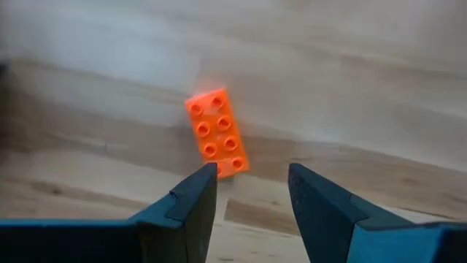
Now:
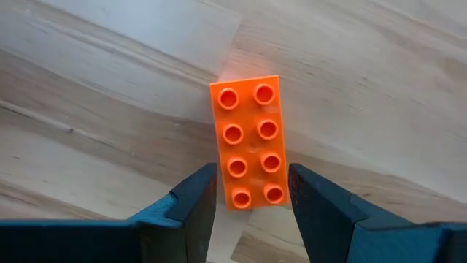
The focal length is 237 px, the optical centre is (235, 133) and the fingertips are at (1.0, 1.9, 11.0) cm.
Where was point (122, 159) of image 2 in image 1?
[133, 158]
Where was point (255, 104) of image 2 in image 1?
[212, 109]
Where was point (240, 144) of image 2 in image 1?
[208, 135]
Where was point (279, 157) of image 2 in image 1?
[235, 139]
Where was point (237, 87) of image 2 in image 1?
[200, 100]
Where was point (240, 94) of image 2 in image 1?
[203, 104]
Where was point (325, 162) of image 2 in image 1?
[280, 140]
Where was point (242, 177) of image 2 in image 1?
[214, 156]
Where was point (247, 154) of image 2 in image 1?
[214, 141]
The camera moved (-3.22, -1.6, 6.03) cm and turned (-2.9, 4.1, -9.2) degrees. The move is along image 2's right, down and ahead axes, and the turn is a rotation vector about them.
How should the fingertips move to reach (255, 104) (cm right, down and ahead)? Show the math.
Same point in image 1: (212, 109)
Lens distortion: small
Without the rotation = (212, 109) rotated by (2.9, -4.1, 9.2) degrees = (200, 92)
Disparity in x = 200 - 255 = -55 px
Pixels from centre = 200 - 235 = -35 px
Depth = (focal length * move right - pixels from centre * move ahead) / disparity = (237 * (-3.22) - (-35) * 6.03) / (-55) = (-763.14 - (-211.05)) / (-55) = -552.09 / (-55) = 10.0 cm
Right of the camera = (x - centre x) * depth / focal length = (255 - 235) * 10.0 / 237 = 0.8 cm
Down from the camera = (y - centre y) * depth / focal length = (104 - 133) * 10.0 / 237 = -1.2 cm
Offset = (right, down, depth) - fingertips = (0.8, -1.2, 10.0) - (1.0, 1.9, 11.0) = (-0.2, -3.1, -1.0) cm
Between the fingers? no
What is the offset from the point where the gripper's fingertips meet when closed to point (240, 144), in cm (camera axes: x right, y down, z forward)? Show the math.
Same point in image 1: (208, 135)
Lens distortion: small
Without the rotation = (208, 135) rotated by (2.9, -4.1, 9.2) degrees = (192, 117)
Disparity in x = 192 - 240 = -48 px
Pixels from centre = 192 - 235 = -43 px
Depth = (focal length * move right - pixels from centre * move ahead) / disparity = (237 * (-3.22) - (-43) * 6.03) / (-48) = (-763.14 - (-259.29)) / (-48) = -503.85 / (-48) = 10.5 cm
Right of the camera = (x - centre x) * depth / focal length = (240 - 235) * 10.5 / 237 = 0.2 cm
Down from the camera = (y - centre y) * depth / focal length = (144 - 133) * 10.5 / 237 = 0.5 cm
Offset = (right, down, depth) - fingertips = (0.2, 0.5, 10.5) - (1.0, 1.9, 11.0) = (-0.8, -1.4, -0.5) cm
Between the fingers? maybe
